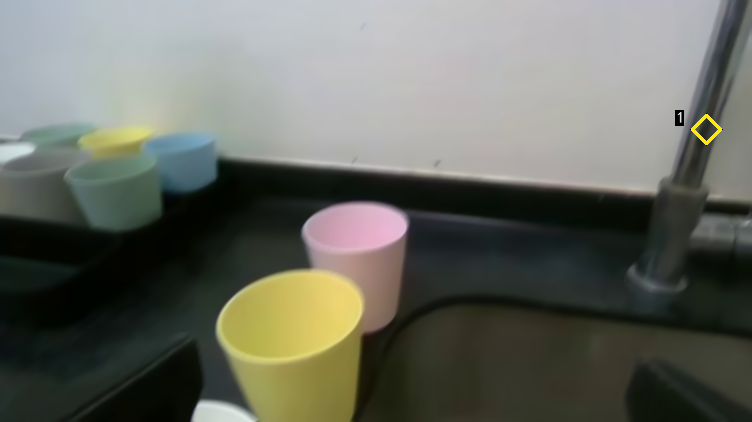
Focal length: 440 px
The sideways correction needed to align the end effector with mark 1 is 22.2cm right.
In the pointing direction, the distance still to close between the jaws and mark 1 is 26.5cm.
